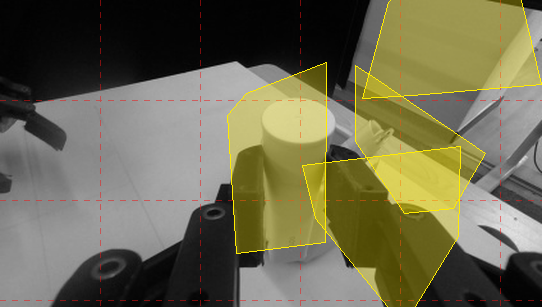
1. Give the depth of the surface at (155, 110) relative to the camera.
~0.448 m
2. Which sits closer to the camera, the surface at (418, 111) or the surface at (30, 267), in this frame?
The surface at (30, 267)
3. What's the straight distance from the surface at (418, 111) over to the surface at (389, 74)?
~0.278 m
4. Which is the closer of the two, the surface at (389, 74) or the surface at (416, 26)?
The surface at (416, 26)
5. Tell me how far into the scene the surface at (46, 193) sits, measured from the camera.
~0.307 m
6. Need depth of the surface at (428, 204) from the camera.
~0.336 m
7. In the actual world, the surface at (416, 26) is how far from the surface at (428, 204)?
~1.433 m
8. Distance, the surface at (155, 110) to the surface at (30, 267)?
~0.267 m
